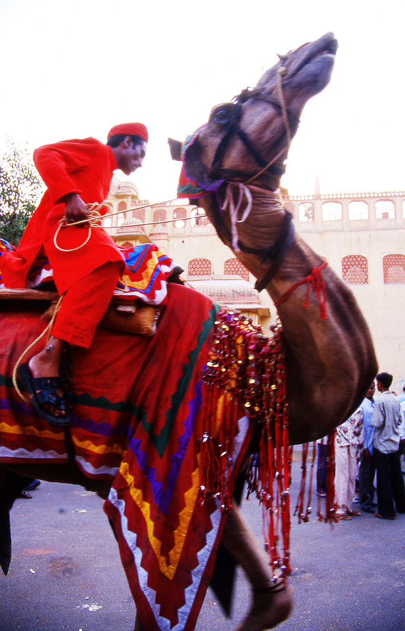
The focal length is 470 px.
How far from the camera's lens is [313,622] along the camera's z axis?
11.2ft

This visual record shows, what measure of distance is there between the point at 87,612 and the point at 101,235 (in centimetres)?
286

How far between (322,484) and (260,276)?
5.92m

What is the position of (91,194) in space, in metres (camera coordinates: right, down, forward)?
(-0.57, -0.62, 2.39)

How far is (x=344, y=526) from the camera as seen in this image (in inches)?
255

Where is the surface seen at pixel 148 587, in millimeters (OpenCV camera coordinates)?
(-200, 1016, 1742)

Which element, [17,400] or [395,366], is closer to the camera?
[17,400]

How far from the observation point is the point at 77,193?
2.14 metres

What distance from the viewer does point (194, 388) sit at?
1940 mm

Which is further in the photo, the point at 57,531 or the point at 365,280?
the point at 365,280

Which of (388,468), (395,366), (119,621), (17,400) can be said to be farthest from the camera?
(395,366)

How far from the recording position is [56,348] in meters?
1.99

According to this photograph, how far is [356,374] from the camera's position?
1.83 meters

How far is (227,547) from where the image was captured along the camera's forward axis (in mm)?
2002

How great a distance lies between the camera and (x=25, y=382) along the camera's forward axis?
1.98 meters

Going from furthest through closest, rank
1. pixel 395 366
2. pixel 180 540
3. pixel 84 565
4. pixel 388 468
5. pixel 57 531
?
1. pixel 395 366
2. pixel 388 468
3. pixel 57 531
4. pixel 84 565
5. pixel 180 540

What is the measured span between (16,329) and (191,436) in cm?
98

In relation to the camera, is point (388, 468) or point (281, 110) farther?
point (388, 468)

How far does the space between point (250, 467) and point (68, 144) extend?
177cm

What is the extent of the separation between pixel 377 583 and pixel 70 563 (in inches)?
114

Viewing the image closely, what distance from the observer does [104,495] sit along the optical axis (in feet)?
7.37

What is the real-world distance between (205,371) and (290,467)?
52cm

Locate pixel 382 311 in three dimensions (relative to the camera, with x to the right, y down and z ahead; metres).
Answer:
(7.55, -0.18, 19.62)
